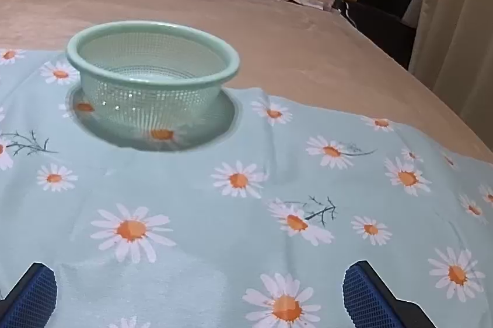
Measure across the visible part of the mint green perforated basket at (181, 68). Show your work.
True size ~ 16.5 cm
Edges: (80, 75), (234, 75)
Apparent size = 234 - 80 = 154 px
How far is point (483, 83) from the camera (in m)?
1.03
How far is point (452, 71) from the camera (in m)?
1.23
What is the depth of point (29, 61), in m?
0.49
